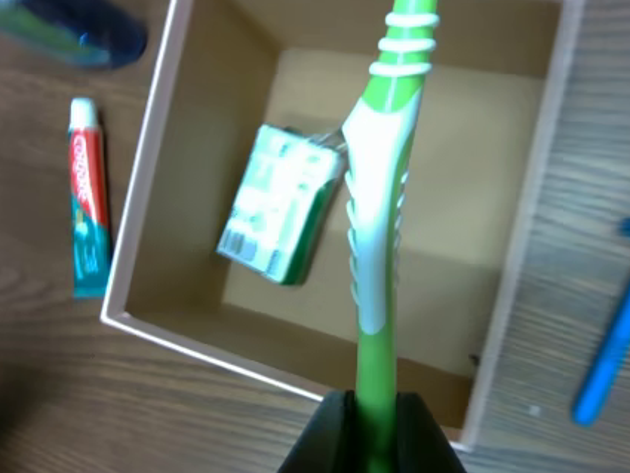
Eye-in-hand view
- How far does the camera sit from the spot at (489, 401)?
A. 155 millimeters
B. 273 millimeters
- B
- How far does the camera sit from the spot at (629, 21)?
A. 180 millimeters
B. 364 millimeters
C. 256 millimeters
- C
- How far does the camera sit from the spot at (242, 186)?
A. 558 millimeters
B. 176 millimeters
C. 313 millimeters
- C
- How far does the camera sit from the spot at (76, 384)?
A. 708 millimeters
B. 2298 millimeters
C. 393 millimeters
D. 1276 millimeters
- C
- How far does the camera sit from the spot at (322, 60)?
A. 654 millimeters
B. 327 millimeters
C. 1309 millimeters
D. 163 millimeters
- B
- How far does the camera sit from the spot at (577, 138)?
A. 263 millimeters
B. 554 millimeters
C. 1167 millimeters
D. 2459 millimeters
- A
